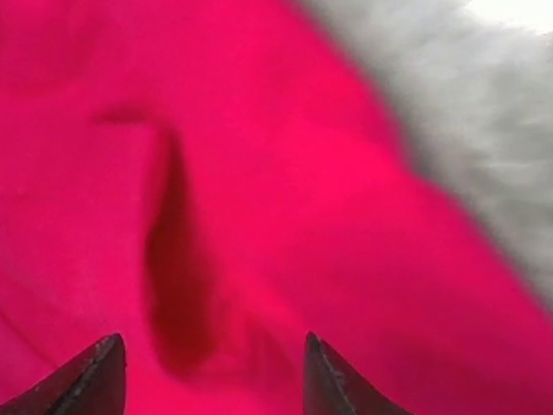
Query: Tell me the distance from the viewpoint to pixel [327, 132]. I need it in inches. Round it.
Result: ~7 in
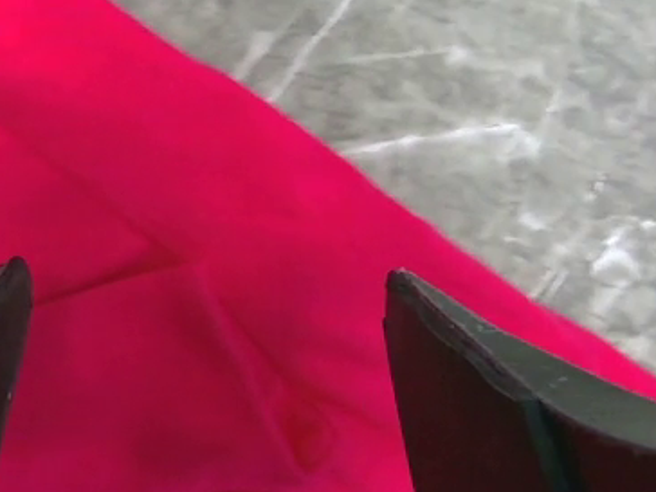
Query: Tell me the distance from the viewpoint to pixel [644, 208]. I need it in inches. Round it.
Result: ~12 in
